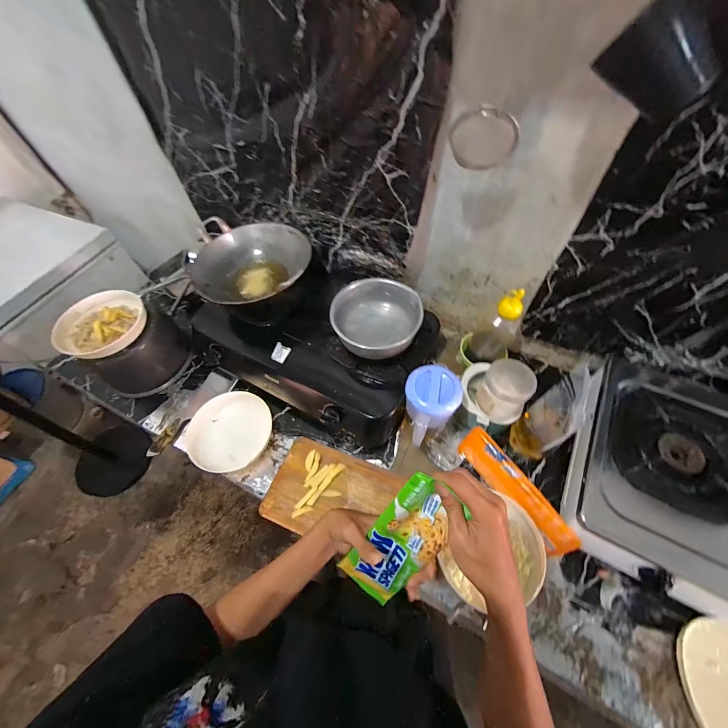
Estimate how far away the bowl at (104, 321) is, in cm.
71.6
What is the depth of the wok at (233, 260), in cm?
77.9
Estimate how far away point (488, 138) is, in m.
0.45
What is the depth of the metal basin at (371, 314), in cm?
69.8
